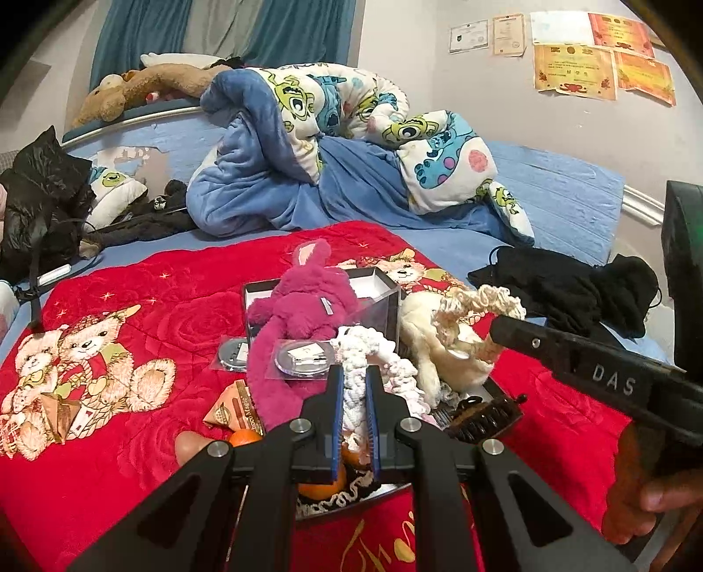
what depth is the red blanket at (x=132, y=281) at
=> The depth is 40.6 cm.
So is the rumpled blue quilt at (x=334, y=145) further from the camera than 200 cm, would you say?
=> no
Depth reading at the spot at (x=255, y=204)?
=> I'd say 67.5 cm.
